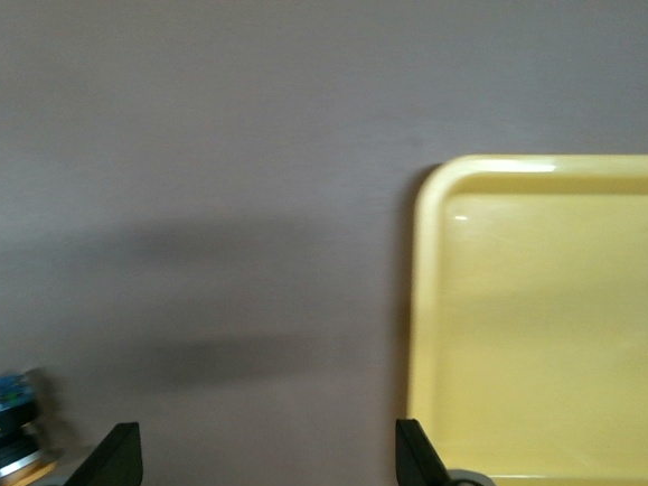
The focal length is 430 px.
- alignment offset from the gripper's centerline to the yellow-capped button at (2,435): left by 19.3cm, down by 7.0cm
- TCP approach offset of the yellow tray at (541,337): 15.0cm
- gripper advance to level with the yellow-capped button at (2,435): 12.9cm
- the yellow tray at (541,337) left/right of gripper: right
